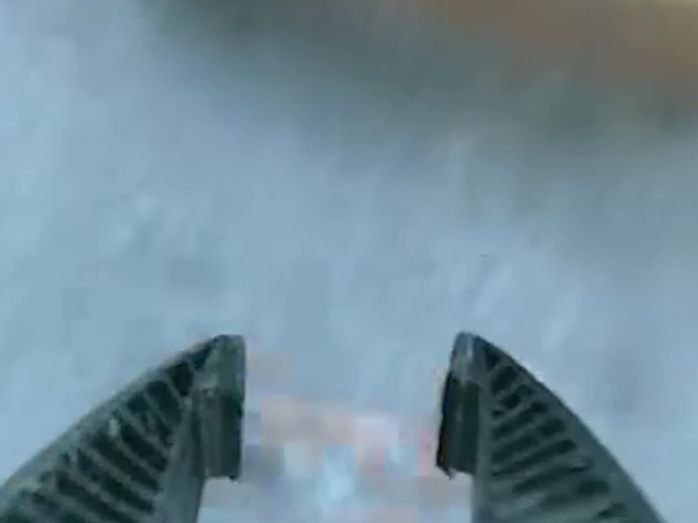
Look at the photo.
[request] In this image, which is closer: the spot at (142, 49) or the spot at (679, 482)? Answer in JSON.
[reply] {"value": "spot at (679, 482)"}
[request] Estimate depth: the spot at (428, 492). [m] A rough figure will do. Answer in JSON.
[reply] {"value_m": 0.18}
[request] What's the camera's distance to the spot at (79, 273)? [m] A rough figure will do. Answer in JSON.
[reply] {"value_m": 0.20}
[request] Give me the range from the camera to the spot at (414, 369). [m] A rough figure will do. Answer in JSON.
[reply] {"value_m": 0.19}
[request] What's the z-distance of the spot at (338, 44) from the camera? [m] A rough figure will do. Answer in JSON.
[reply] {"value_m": 0.20}
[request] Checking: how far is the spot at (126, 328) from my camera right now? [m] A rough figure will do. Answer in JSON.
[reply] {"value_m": 0.20}
